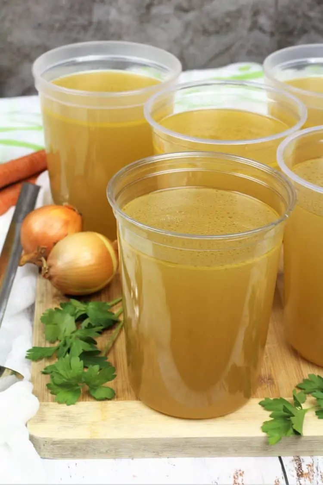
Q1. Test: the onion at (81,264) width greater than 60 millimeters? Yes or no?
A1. no

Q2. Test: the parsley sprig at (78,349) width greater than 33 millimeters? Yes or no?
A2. yes

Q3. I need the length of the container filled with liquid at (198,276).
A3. 160 millimeters

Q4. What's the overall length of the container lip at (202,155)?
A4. 115 millimeters

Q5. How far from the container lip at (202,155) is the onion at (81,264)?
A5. 126 millimeters

